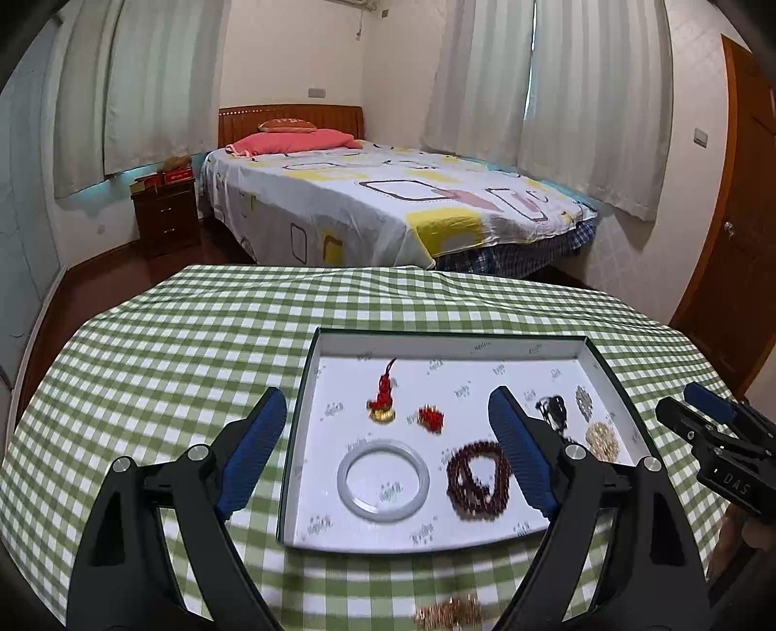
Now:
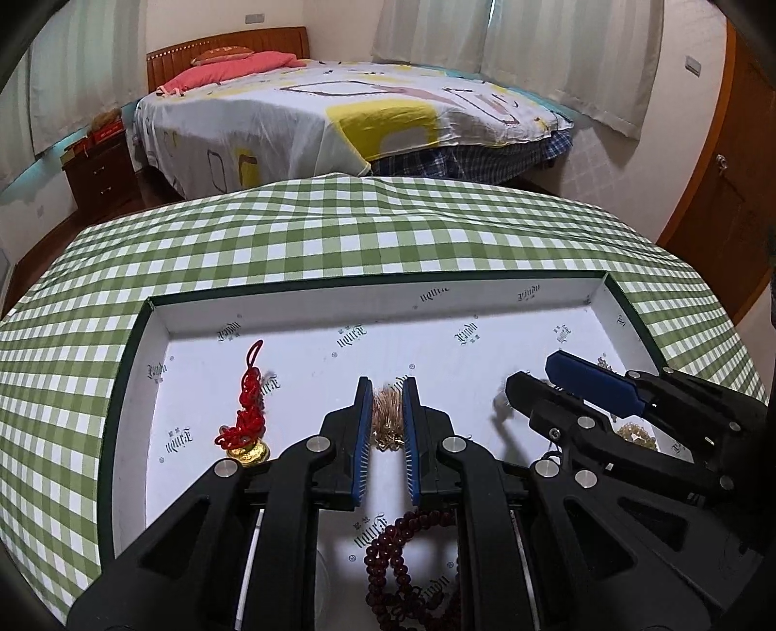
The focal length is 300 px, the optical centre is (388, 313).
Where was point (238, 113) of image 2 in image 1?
[328, 200]
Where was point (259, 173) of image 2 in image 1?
[343, 254]
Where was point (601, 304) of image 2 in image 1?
[584, 358]
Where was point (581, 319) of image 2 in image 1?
[570, 366]
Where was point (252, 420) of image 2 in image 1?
[387, 398]
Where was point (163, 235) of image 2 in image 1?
[295, 290]
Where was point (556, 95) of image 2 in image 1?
[582, 186]
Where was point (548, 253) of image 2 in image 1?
[552, 327]
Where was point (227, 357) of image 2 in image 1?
[364, 369]
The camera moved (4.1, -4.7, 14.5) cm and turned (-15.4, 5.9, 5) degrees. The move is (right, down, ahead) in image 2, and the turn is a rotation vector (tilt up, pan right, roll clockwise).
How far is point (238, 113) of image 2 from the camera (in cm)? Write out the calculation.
Same point in image 1: (328, 200)
Lens distortion: too large to triangulate
Depth ≈ 40.7 cm
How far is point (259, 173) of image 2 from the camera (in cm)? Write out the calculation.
Same point in image 1: (343, 254)
Lens distortion: too large to triangulate
Depth ≈ 45.2 cm
